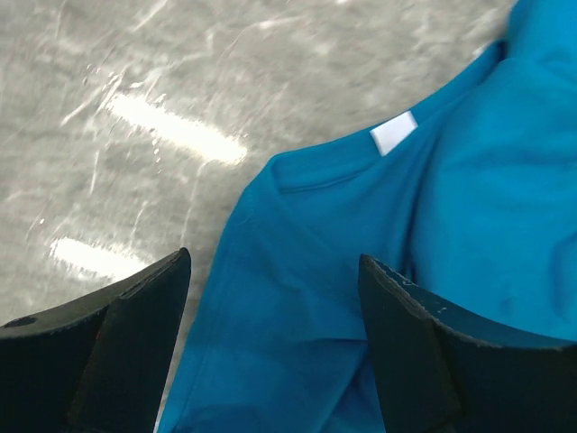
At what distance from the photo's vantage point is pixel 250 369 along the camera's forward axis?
174 mm

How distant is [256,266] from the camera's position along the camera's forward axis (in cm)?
17.6

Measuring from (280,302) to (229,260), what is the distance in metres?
0.033

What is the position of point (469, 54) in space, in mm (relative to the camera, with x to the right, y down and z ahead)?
(103, -93, 197)

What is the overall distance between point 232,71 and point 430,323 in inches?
5.86

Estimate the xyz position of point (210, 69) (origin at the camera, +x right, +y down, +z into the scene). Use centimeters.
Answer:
(-3.8, -7.3, 17.3)

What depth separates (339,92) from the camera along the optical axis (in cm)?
18.5

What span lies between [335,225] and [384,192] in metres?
0.031

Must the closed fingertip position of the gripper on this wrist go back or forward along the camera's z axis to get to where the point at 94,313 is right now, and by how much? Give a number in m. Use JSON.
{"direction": "back", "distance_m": 0.068}

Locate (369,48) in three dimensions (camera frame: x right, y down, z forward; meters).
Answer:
(0.044, -0.091, 0.186)

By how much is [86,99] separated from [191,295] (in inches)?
4.17

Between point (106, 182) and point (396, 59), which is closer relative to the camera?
point (106, 182)

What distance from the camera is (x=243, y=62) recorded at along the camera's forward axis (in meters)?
0.175

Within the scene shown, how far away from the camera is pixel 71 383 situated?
0.069 m

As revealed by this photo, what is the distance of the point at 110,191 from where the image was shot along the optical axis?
0.551 feet

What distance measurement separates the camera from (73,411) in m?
0.072

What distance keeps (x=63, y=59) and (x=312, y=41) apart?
0.391 ft

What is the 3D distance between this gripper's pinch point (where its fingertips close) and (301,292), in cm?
3.5

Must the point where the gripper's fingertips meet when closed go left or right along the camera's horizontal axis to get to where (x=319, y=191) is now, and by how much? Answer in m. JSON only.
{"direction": "right", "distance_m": 0.022}

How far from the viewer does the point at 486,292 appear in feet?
0.596

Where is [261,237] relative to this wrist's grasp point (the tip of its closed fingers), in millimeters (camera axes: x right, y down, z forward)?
(-7, -8, 26)

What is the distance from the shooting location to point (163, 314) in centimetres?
11.9

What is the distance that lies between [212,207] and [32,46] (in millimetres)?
108
